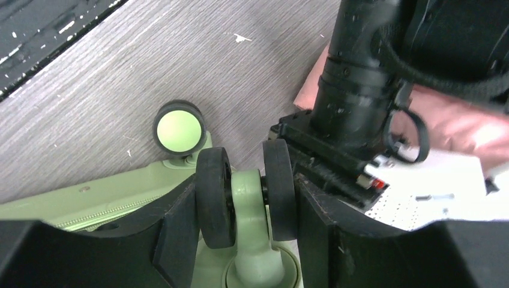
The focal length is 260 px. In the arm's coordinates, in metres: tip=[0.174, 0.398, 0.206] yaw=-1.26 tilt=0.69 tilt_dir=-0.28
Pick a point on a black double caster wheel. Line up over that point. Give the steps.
Black double caster wheel: pixel (179, 129)
Where the gripper would land: (246, 178)
Error right in the picture ~ -0.013 m
Error up in the picture ~ -0.003 m
Picture right, in the arm's axes = (cos(yaw), sin(yaw)) = (cos(-1.26), sin(-1.26)) = (0.306, -0.952)
Picture up, in the arm's axes = (-sin(yaw), cos(yaw)) = (0.952, 0.306)
Move = error right * picture right + error up * picture up = -0.013 * (0.306, -0.952) + (-0.003) * (0.952, 0.306) = (-0.007, 0.011) m
Goal = tip + move = (0.174, 0.398) + (-0.007, 0.011) = (0.167, 0.409) m
Length of the move = sqrt((-0.007)**2 + 0.011**2) = 0.013 m
Lined up before the move (within 0.02 m)? 0.013 < 0.02, so yes
